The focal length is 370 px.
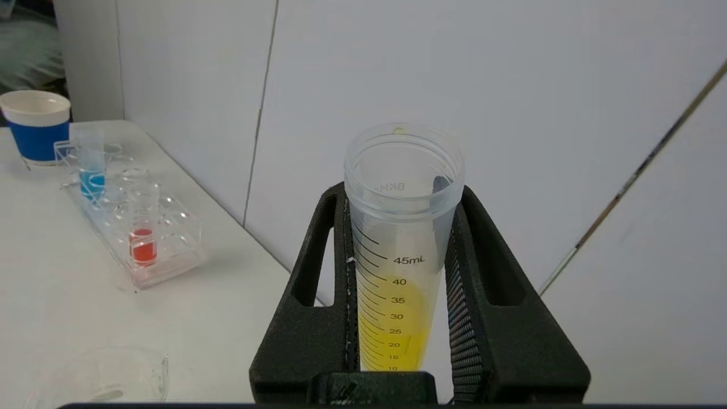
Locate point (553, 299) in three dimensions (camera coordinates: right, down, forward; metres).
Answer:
(0.164, 0.079, 0.322)

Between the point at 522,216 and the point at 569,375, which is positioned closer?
the point at 569,375

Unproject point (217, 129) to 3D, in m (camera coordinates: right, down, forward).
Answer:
(-0.232, -0.125, 0.575)

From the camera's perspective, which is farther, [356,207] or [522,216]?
[522,216]

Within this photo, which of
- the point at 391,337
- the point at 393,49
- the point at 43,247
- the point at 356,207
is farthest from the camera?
the point at 43,247

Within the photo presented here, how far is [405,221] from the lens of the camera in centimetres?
10.1

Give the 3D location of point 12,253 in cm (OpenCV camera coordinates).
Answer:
(-42.1, 5.3, 43.7)

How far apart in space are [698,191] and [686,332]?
10.7cm

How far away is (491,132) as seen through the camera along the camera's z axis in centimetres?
31.4

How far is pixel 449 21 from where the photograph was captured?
31.0cm

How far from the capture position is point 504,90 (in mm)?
298

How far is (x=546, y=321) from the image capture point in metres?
0.078

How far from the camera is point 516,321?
0.078 metres

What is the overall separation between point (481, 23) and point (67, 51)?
1029mm

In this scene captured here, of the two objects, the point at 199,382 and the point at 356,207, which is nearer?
the point at 356,207

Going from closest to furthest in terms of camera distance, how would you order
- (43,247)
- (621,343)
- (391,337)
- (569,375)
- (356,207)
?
(569,375) → (356,207) → (391,337) → (621,343) → (43,247)

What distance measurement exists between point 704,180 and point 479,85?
6.57 inches

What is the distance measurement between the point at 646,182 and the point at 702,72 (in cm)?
7.3

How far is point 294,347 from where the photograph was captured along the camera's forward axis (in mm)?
74

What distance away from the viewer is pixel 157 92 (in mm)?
665

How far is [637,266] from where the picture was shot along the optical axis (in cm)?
27.5

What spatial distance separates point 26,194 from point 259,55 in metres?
0.385

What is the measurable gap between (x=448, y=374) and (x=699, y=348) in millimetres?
230
